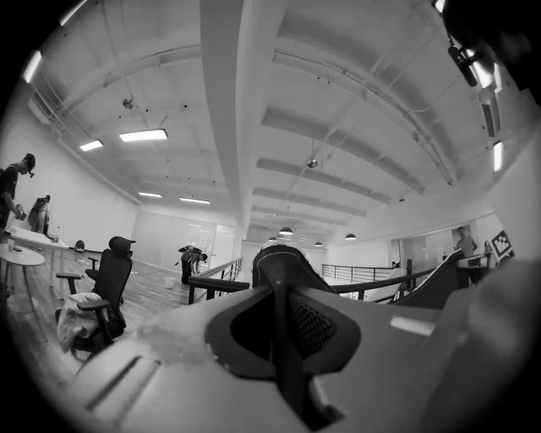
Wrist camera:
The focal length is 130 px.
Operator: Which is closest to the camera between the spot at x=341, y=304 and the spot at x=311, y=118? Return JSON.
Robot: {"result": "spot at x=341, y=304"}
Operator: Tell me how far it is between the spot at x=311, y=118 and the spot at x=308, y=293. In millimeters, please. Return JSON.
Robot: {"result_mm": 2863}
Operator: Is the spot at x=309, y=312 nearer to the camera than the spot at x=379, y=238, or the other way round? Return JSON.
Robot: {"result": "spot at x=309, y=312"}
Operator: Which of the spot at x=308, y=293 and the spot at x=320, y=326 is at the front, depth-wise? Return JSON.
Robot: {"result": "spot at x=320, y=326"}
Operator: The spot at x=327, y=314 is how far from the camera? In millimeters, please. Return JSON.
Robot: {"result_mm": 60}
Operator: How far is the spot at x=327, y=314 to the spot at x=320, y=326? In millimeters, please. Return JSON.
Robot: {"result_mm": 10}
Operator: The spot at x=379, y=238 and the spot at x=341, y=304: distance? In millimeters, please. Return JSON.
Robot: {"result_mm": 6452}
